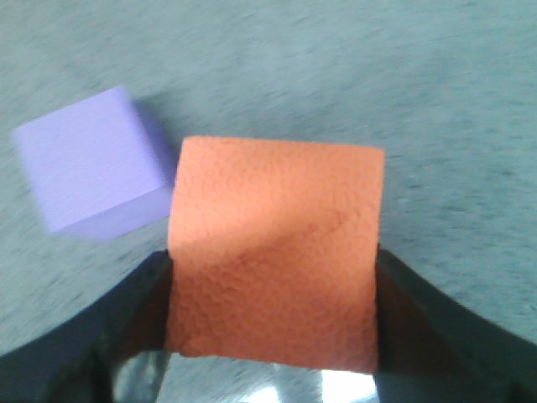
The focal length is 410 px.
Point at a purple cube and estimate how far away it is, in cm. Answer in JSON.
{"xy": [99, 163], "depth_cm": 20.7}
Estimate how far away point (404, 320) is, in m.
0.088
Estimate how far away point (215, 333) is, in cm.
10.3
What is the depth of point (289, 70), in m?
0.278
